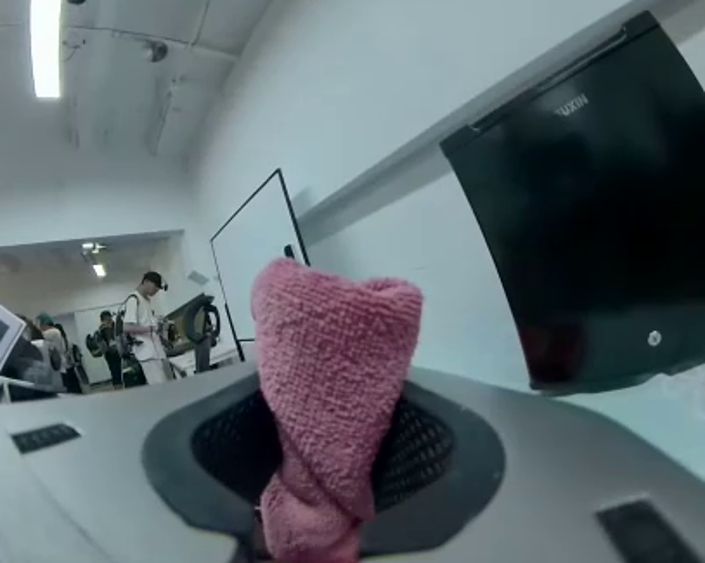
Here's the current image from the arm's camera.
Calculate the distance from the surface at <340, 90> to the surface at <446, 213>.
1) 2.5 ft
2) 0.3 ft
3) 0.7 ft
4) 1.3 ft
1
At what distance from the camera does the surface at <472, 149> appear?
1) 1.2 ft
2) 2.5 ft
3) 5.3 ft
1
For this image, is the surface at <142, 87> less than 10 ft away from the camera?
1) Yes
2) No
1
Work out which of the surface at <340, 90> and the surface at <151, 205> is closer to the camera.
1) the surface at <340, 90>
2) the surface at <151, 205>
1
Is the surface at <212, 184> more than 5 ft from where the picture was taken?
1) No
2) Yes
2
